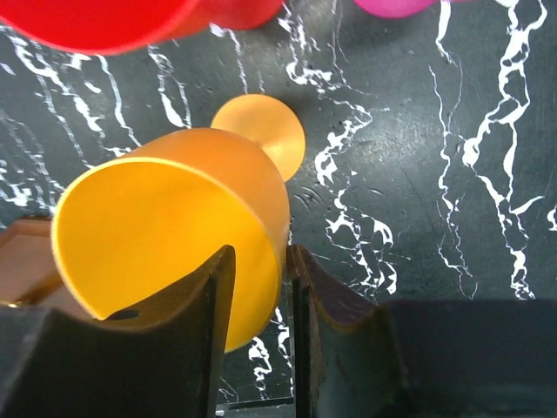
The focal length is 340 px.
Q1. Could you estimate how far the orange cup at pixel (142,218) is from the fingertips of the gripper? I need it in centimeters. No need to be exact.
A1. 6 centimeters

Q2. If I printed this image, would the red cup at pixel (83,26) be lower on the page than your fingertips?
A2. No

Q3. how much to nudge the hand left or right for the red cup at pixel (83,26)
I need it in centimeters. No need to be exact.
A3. Left 5 centimeters

